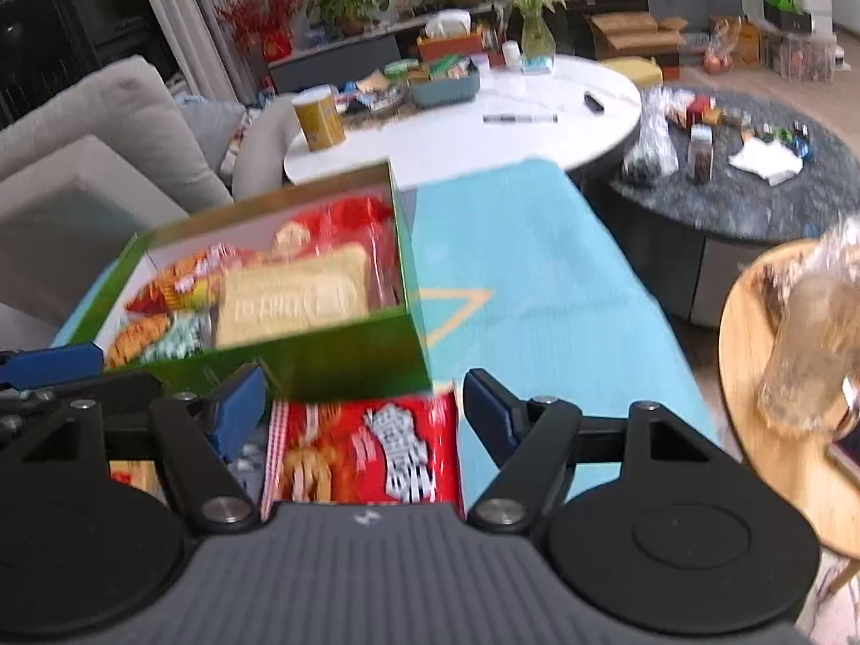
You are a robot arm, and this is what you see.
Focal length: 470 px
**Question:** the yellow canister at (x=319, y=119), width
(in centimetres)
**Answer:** 8.2 cm

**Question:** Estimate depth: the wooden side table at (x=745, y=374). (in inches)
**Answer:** 11.3 in

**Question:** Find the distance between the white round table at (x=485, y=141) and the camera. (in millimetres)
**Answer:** 752 mm

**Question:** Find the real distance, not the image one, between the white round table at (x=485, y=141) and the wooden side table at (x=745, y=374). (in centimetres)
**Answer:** 56.5 cm

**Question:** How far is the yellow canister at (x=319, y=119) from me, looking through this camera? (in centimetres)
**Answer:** 90.1 cm

